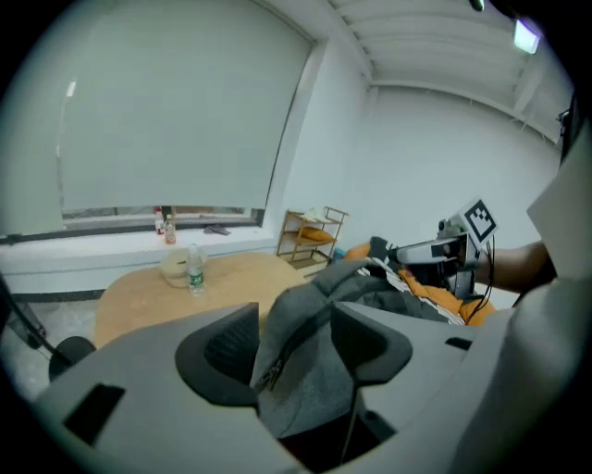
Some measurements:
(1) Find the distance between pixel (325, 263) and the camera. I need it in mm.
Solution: Looks like 2224 mm.
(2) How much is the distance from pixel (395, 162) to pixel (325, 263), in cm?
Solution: About 195.5 cm.
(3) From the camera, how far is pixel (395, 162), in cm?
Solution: Maybe 174.1 cm.
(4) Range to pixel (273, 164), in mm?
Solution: That's 1486 mm.
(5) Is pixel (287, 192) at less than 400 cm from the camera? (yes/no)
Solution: Yes
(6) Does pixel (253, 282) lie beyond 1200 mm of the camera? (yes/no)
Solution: No
